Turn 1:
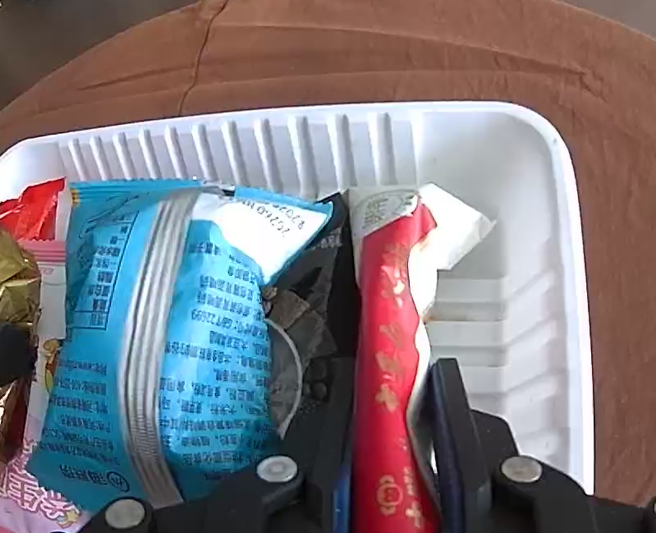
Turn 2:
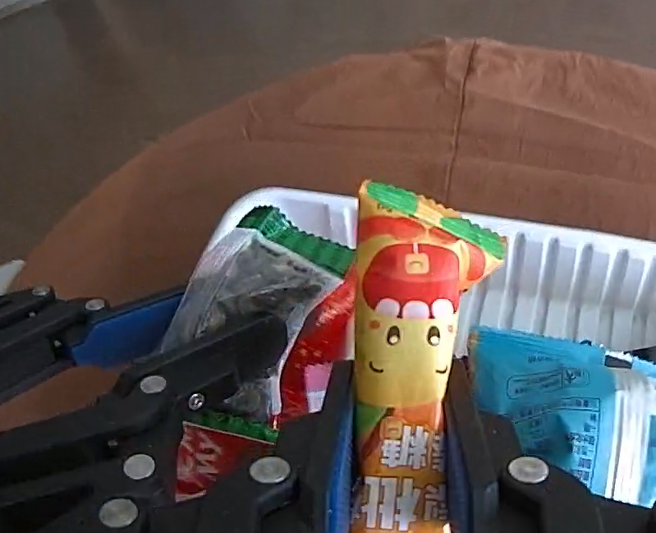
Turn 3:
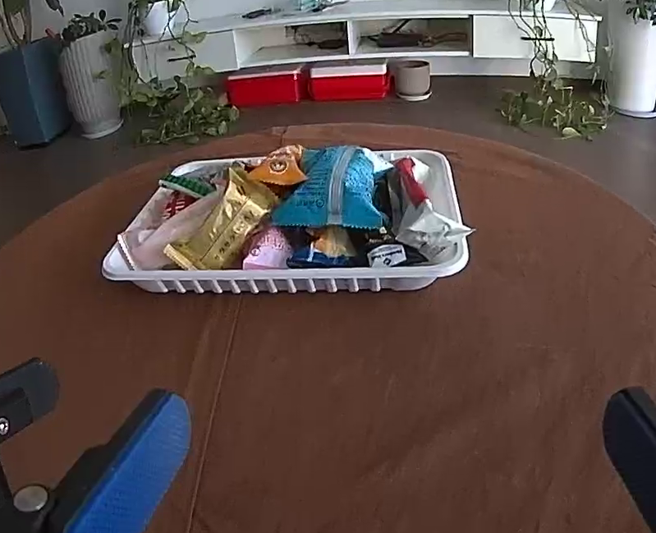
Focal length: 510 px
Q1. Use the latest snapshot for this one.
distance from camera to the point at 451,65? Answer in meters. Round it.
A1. Its depth is about 2.08 metres.

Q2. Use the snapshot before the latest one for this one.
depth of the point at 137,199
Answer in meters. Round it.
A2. It's roughly 0.32 metres from the lens.

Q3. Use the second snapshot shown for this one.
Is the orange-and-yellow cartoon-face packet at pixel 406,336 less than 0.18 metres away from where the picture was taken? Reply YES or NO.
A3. YES

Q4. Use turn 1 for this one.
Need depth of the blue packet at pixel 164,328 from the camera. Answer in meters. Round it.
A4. 0.09 metres.

